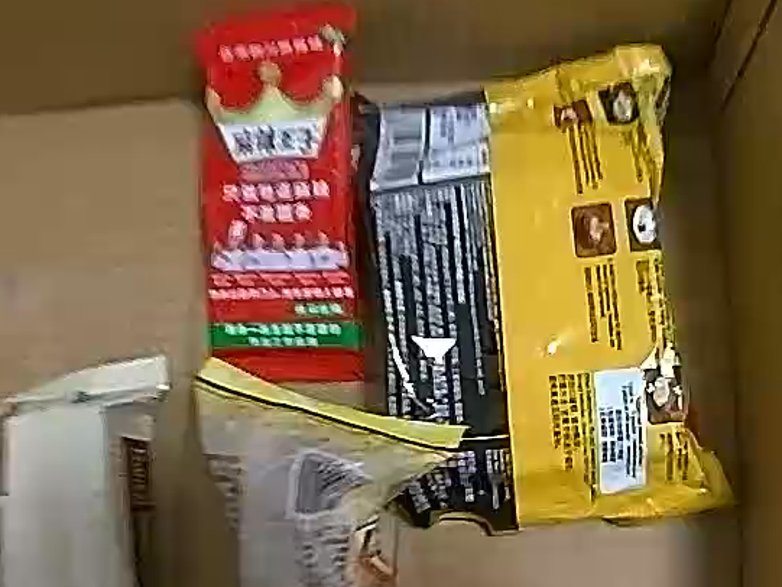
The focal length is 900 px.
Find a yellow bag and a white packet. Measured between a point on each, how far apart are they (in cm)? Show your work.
Yellow bag: at (606, 272), depth ≈ 27.2 cm
White packet: at (64, 503), depth ≈ 26.4 cm
Offset across the image ≈ 18.8 cm
Depth offset = 27.2 - 26.4 = 0.8 cm
Total distance = sqrt(offset across the image^2 + depth offset^2) = sqrt(18.8^2 + 0.8^2) = 18.8 cm
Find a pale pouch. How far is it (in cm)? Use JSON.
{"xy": [310, 532], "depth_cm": 24.4}
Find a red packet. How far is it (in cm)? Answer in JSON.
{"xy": [281, 185], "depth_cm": 29.7}
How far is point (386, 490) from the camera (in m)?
0.250
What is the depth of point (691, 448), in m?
0.269
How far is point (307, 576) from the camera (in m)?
0.242
